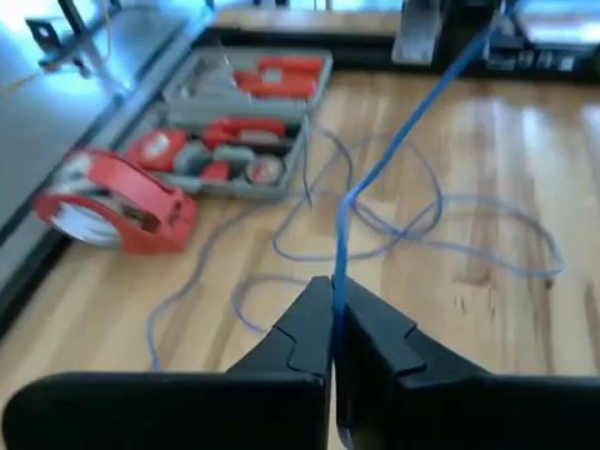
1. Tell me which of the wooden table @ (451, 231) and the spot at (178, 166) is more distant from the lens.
The spot at (178, 166)
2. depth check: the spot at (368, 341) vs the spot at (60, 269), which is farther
The spot at (60, 269)
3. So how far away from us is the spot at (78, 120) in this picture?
206.6 centimetres
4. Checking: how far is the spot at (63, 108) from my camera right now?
215.0 centimetres
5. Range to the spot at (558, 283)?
34.1 centimetres
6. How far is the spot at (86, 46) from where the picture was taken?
261.6 centimetres
